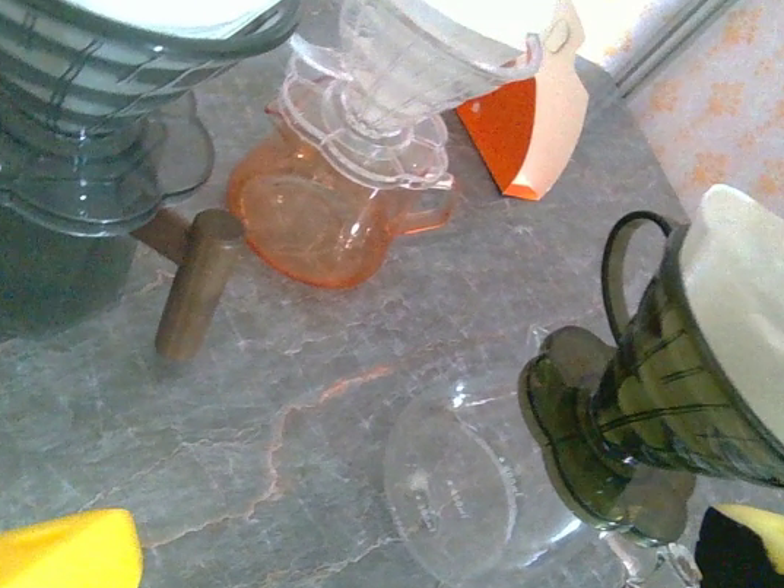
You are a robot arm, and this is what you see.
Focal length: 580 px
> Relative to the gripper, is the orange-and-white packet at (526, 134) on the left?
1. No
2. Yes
1. No
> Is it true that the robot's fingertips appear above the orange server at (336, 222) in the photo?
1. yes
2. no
2. no
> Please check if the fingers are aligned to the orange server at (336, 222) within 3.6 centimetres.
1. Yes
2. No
2. No
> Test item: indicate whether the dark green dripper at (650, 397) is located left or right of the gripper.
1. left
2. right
2. right
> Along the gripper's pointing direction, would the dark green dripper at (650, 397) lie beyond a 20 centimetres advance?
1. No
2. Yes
1. No
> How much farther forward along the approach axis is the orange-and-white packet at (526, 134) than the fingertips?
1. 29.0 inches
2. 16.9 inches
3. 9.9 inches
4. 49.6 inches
2. 16.9 inches
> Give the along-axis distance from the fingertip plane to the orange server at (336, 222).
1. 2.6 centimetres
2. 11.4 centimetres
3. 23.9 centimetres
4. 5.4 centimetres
3. 23.9 centimetres
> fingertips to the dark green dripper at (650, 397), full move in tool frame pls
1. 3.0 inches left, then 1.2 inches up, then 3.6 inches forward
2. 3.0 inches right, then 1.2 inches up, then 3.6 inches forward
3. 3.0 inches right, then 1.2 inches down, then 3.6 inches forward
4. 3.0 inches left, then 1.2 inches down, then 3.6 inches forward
3. 3.0 inches right, then 1.2 inches down, then 3.6 inches forward
